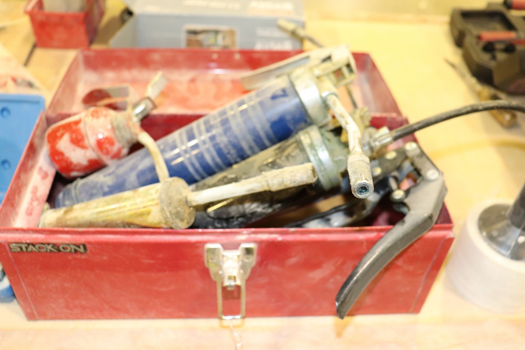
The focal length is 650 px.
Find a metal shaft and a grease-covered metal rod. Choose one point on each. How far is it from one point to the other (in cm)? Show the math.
Metal shaft: pixel (257, 184), depth ≈ 55.8 cm
Grease-covered metal rod: pixel (355, 148), depth ≈ 54.2 cm
Gap in the image plane ≈ 8.8 cm
Depth gap = 55.8 − 54.2 = 1.6 cm
Straight-line distance = √(gap in the image plane² + depth gap²) = √(8.8² + 1.6²) = 8.9 cm
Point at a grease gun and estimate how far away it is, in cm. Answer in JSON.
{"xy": [244, 127], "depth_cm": 65.1}
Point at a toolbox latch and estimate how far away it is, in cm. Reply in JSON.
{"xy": [230, 272], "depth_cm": 59.2}
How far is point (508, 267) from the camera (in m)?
0.629
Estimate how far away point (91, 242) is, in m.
0.575
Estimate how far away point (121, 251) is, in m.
0.584
